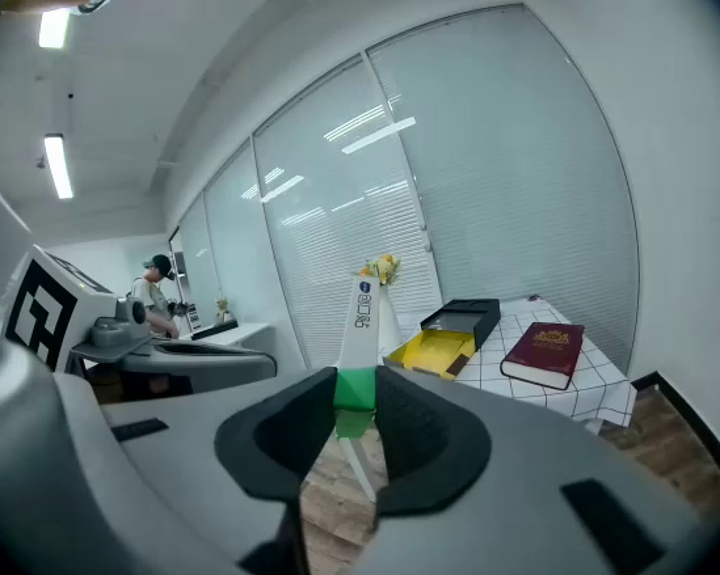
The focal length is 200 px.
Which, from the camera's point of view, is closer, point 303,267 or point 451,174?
point 451,174

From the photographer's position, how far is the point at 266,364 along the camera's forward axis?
13.6 centimetres

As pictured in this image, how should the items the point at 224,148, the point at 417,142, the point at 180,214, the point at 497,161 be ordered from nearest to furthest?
the point at 497,161 → the point at 417,142 → the point at 224,148 → the point at 180,214

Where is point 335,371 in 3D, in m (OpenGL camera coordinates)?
(-0.014, -0.048, -0.109)

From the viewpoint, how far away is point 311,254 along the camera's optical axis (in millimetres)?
1276

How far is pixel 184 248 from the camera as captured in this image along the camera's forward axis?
2.44 meters

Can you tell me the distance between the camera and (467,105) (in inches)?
25.66

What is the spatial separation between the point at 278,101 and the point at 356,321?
1819mm

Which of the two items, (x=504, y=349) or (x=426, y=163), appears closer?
(x=504, y=349)

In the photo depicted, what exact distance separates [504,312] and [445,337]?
1.057ft

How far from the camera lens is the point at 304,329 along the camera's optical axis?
58.56 inches

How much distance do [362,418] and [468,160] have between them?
1.04 m

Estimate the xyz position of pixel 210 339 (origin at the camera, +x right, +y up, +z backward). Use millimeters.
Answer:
(-1326, -491, -1500)

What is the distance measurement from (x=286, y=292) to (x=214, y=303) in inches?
58.13

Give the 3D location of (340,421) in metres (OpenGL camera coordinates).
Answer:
(-0.012, -0.085, -0.114)

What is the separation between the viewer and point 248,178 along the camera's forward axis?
1.41 m

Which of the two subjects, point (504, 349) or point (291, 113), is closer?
point (504, 349)

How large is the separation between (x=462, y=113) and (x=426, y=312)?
3.332 ft

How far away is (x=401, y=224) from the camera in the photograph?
966 mm

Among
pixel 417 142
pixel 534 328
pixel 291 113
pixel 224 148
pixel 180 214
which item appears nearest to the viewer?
pixel 534 328

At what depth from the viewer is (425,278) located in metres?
0.98

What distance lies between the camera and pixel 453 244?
876mm

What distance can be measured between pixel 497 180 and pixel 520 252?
1.115 ft
